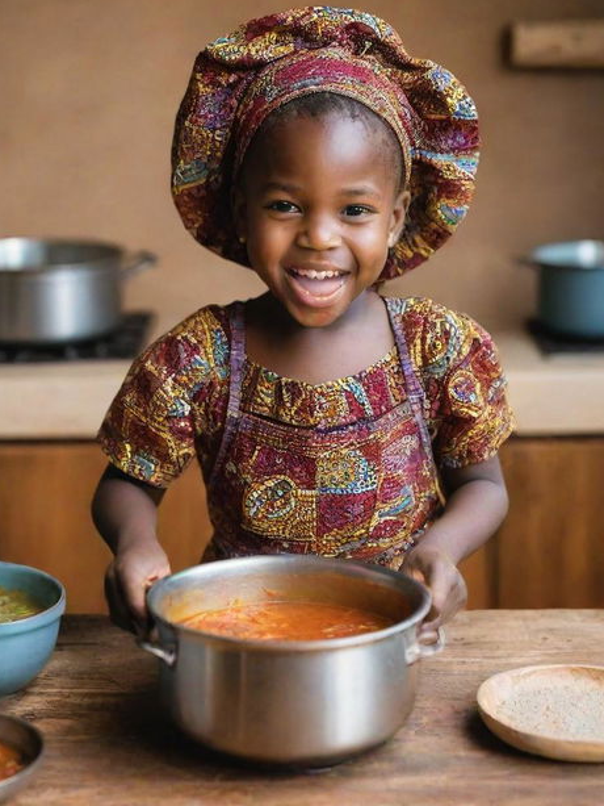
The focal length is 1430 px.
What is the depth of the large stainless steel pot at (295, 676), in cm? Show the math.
Edges: (142, 646), (442, 646)
Real size: about 25.2 cm
Size in the image = 442 - 142 = 300 px
Distance = focal length * real size / size in the image = 1430 * 25.2 / 300 = 120.1 cm
